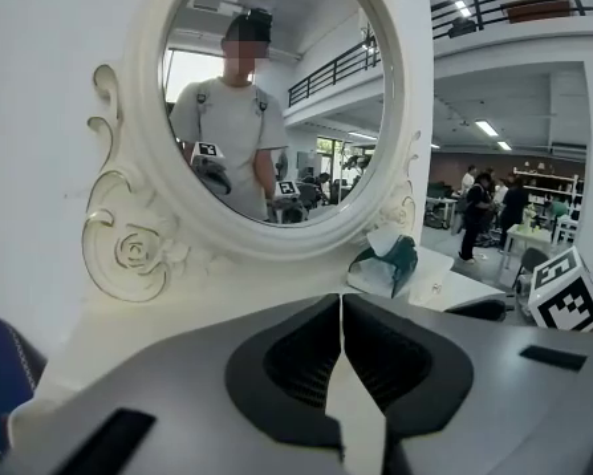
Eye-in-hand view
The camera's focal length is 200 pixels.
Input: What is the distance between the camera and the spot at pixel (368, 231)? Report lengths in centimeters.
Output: It's 41.2 cm away.
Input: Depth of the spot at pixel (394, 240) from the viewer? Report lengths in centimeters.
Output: The spot at pixel (394, 240) sits about 32.7 cm away.
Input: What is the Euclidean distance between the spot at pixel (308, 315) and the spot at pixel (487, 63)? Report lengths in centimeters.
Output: Roughly 287.1 cm in a straight line.
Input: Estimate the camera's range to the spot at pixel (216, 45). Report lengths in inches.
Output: 8.5 in or so.
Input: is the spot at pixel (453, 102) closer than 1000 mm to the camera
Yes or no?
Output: no
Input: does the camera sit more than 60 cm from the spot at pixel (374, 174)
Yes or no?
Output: no
